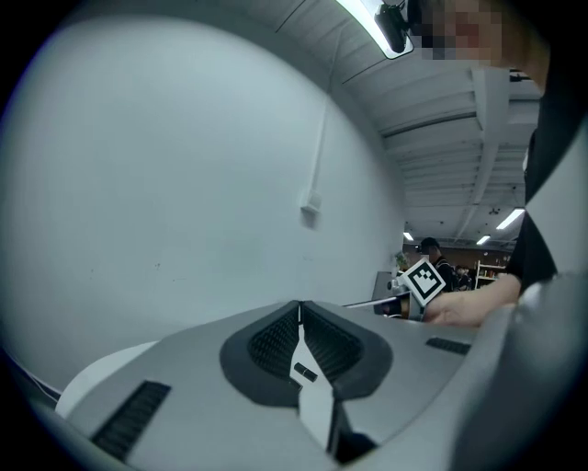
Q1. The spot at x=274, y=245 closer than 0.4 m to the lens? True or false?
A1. False.

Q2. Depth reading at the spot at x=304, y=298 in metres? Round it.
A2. 0.66 m.

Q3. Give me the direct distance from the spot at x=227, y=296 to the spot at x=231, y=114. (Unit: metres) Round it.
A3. 0.68 m.

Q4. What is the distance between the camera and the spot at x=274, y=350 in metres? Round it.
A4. 0.07 m.

